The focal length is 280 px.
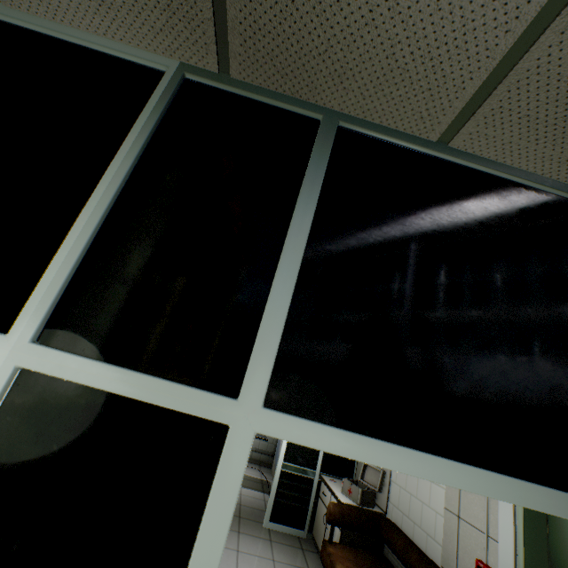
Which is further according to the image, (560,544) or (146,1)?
(560,544)

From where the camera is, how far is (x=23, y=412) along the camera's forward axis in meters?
0.78

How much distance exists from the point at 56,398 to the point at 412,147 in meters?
1.59

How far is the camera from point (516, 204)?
125 cm

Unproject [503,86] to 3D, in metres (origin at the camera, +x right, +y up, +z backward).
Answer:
(0.78, 0.70, -1.00)

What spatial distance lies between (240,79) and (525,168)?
132cm

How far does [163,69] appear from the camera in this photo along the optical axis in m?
1.23

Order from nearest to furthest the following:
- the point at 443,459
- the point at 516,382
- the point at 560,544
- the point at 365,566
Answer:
the point at 443,459 < the point at 516,382 < the point at 365,566 < the point at 560,544

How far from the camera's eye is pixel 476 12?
0.85 metres

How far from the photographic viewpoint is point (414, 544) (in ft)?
10.1

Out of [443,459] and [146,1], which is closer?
[443,459]

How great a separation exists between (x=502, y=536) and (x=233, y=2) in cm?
378

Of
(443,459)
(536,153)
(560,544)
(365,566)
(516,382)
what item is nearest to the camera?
(443,459)

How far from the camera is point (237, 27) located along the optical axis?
105cm

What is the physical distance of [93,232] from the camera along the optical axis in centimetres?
95

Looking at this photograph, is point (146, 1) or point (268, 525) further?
point (268, 525)

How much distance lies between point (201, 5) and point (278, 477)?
581 cm

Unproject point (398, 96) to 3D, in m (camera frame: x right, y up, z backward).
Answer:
(0.45, 0.74, -1.13)

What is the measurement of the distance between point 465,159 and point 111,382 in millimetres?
1602

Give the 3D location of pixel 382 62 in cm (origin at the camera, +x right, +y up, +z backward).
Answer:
(36, 81, -103)

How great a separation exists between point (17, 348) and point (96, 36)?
1310mm

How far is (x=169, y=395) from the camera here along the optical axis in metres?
0.82

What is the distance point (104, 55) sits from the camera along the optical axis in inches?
48.4
